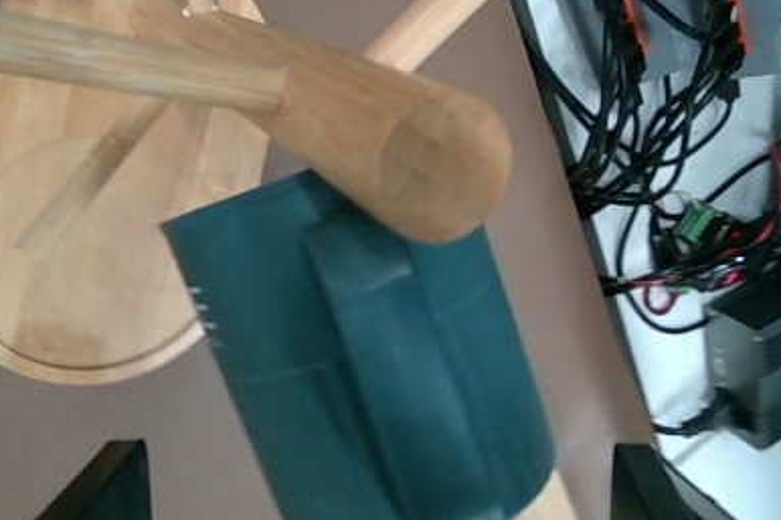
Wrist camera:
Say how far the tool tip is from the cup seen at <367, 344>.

36 millimeters

